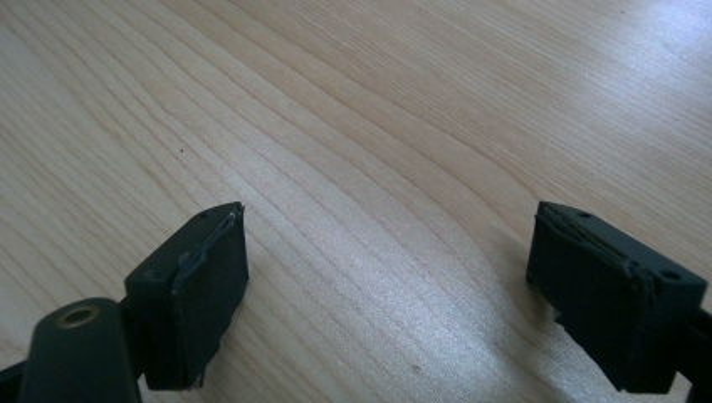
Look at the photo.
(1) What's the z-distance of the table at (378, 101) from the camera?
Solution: Around 134 millimetres.
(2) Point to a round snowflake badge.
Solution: I can't tell, because I don't see any round snowflake badge.
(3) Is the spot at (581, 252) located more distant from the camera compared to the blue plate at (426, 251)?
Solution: I don't see any blue plate in this image.
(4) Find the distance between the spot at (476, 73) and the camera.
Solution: Its depth is about 141 millimetres.
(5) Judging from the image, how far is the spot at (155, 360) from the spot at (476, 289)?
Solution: ~78 millimetres
